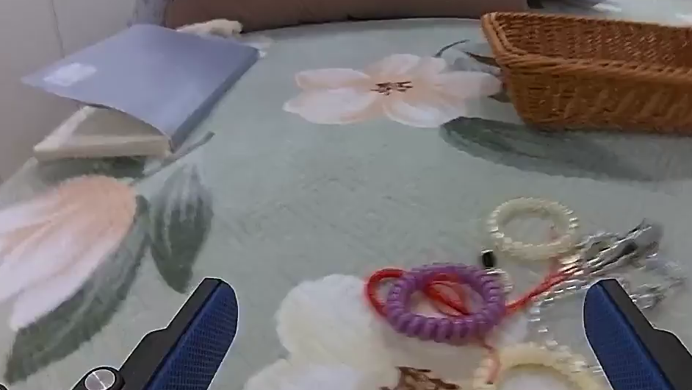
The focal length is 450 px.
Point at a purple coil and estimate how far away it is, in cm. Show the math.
Position in the image: (485, 285)
Edge pixels: (384, 302), (505, 302)
Size in pixels = 505 − 384 = 121 px
Real size ≈ 5.4 cm
Distance = focal length × real size / size in pixels = 450 × 5.4 / 121 = 20.1 cm
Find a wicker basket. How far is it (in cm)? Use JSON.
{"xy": [571, 69], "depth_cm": 29.8}
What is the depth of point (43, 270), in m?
0.213
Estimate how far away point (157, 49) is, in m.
0.459
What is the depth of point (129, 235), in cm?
24.7
